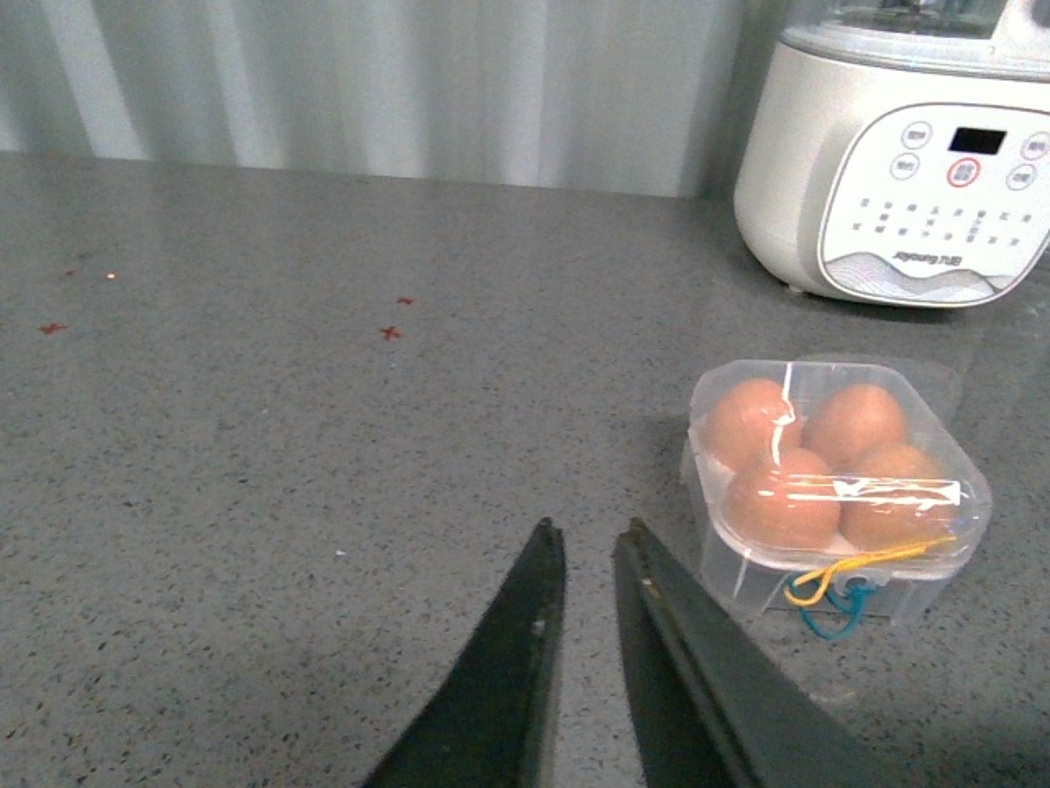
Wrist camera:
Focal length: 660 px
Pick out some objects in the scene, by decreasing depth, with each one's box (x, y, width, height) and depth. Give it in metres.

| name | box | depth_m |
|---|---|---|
| brown egg | [704, 378, 98, 93] | 0.284 |
| brown egg | [802, 384, 105, 82] | 0.283 |
| clear plastic container | [682, 361, 311, 263] | 0.247 |
| brown egg | [725, 448, 115, 102] | 0.243 |
| brown egg | [840, 443, 116, 107] | 0.237 |

